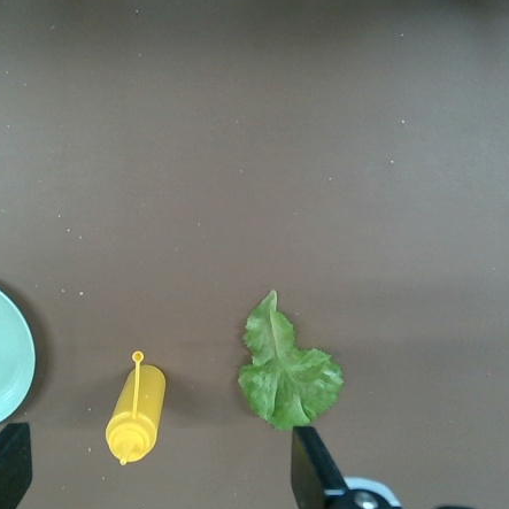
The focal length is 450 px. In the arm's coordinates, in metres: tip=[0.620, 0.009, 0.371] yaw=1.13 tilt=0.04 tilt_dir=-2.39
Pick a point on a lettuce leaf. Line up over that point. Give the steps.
Lettuce leaf: pixel (287, 370)
Where the gripper would land: (195, 292)
Offset right in the picture ≈ 0.111 m
Offset up in the picture ≈ -0.094 m
Picture right, in the arm's axes = (cos(yaw), sin(yaw)) = (cos(1.13), sin(1.13)) = (0.427, 0.904)
Picture up, in the arm's axes = (-sin(yaw), cos(yaw)) = (-0.904, 0.427)
Move = offset right * picture right + offset up * picture up = 0.111 * (0.427, 0.904) + (-0.094) * (-0.904, 0.427) = (0.132, 0.060) m
Goal = tip + move = (0.620, 0.009) + (0.132, 0.060) = (0.752, 0.069) m
Distance to move = sqrt(0.132^2 + 0.060^2) = 0.145 m
Already lined up (within 0.02 m)? 0.145 >= 0.02, so no
